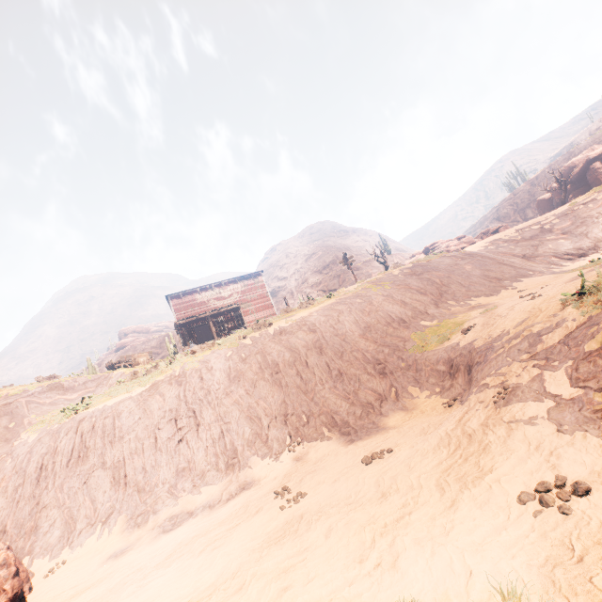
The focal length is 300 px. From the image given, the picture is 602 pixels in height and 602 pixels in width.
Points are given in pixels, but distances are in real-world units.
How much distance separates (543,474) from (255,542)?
16.3 feet

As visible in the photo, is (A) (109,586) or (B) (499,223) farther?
(B) (499,223)

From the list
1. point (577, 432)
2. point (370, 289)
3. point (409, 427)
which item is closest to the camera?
point (577, 432)

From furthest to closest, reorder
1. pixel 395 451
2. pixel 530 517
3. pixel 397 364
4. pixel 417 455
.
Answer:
pixel 397 364 → pixel 395 451 → pixel 417 455 → pixel 530 517

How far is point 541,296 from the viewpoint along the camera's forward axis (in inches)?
361

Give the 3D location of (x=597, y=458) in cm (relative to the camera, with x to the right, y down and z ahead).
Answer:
(382, 203, 388)

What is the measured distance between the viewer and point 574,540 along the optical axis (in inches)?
121

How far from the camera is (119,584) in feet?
20.5

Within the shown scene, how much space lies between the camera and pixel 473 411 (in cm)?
639

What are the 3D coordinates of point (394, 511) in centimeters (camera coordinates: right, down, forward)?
(151, 339, 485)

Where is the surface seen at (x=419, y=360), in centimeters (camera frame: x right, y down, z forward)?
(472, 237, 1193)

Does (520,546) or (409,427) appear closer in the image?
(520,546)

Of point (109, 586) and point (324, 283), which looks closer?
point (109, 586)

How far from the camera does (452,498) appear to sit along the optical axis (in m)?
4.54

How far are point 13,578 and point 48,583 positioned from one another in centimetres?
154

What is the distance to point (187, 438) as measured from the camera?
1177 cm

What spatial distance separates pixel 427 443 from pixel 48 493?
13.5 meters

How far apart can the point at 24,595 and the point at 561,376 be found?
13419 mm

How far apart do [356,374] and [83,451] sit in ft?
37.2

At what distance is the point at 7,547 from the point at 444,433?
1152cm

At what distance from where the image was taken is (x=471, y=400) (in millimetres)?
6883

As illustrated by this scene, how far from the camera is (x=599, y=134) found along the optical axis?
4741cm

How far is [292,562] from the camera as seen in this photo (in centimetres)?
461
